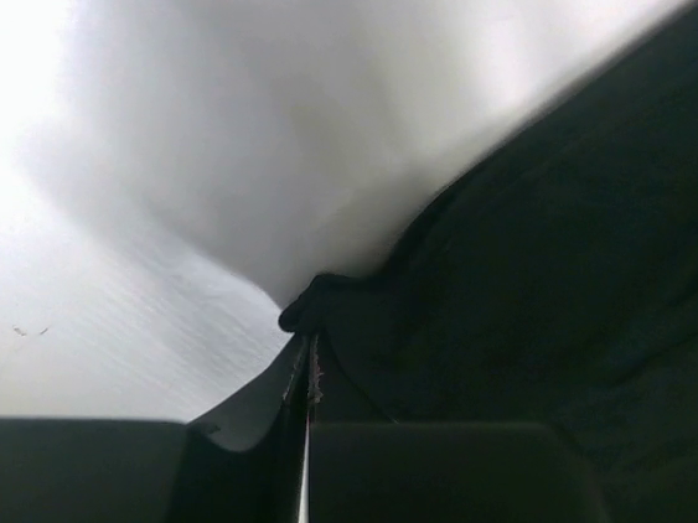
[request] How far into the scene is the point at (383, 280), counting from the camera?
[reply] Somewhere near 5.6 inches.
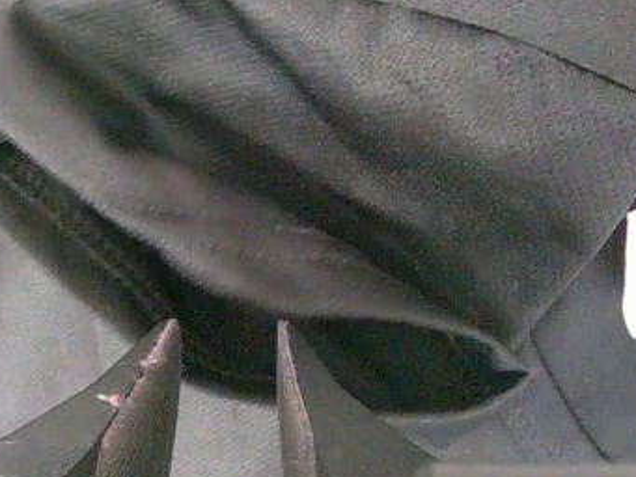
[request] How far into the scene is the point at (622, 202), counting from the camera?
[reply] Somewhere near 5.7 inches.
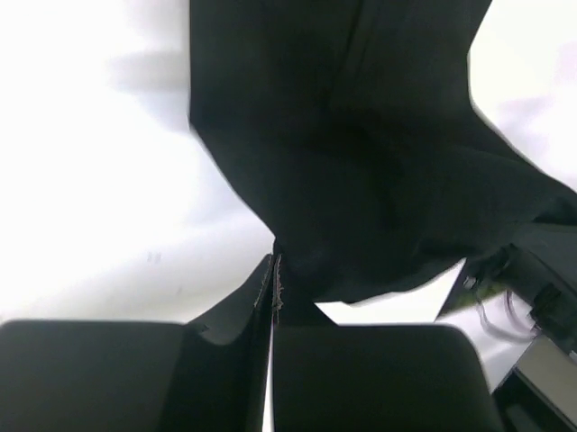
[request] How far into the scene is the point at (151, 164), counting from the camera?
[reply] Somewhere near 8.3 inches.
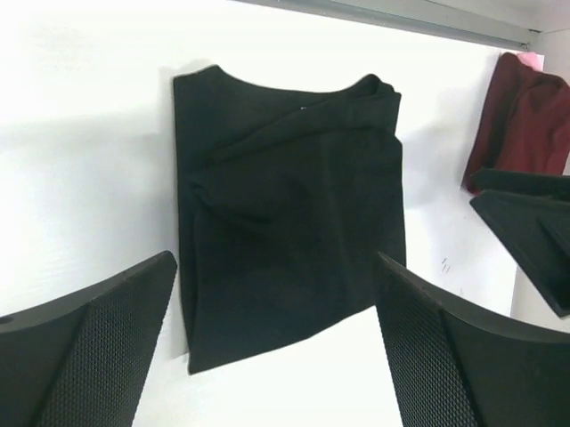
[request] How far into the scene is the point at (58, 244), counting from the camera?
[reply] Somewhere near 7.7 inches.
